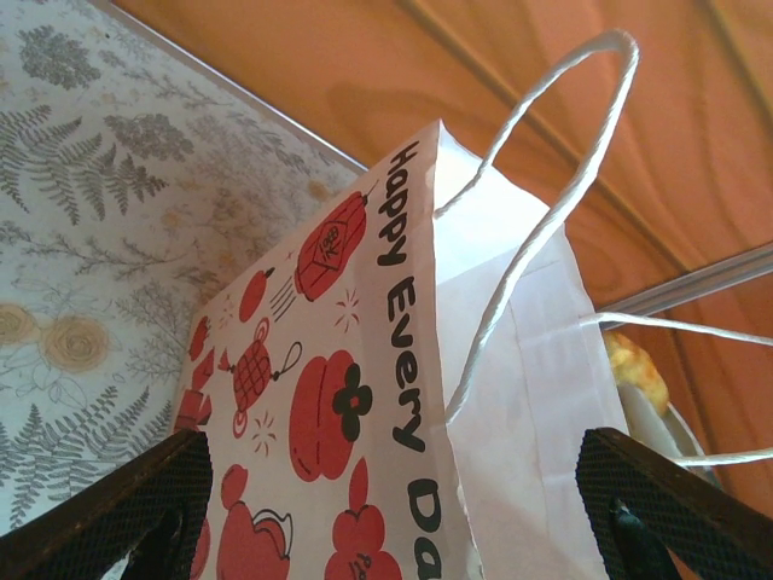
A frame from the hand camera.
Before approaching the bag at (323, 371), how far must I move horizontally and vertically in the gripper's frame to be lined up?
Left by 3.1 centimeters / down by 5.2 centimeters
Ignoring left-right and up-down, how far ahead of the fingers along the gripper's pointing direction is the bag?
9.7 centimeters
